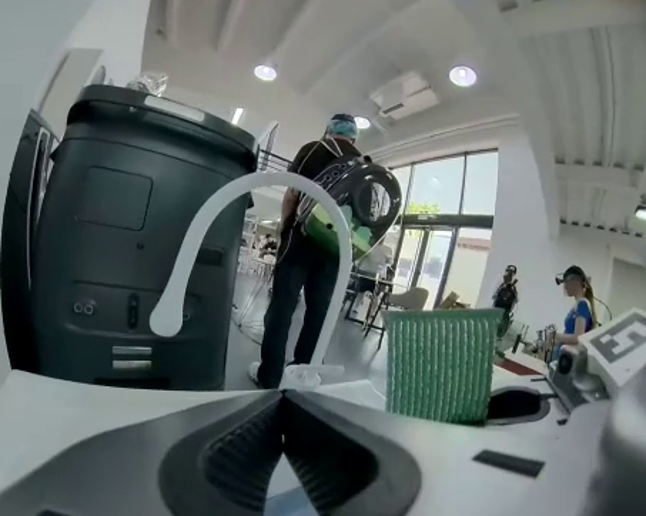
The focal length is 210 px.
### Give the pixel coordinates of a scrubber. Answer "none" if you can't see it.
x=439, y=364

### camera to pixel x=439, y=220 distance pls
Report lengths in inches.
~186.0 inches

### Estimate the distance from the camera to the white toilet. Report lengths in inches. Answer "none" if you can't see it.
none

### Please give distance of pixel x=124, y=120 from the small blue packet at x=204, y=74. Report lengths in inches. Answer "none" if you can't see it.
none

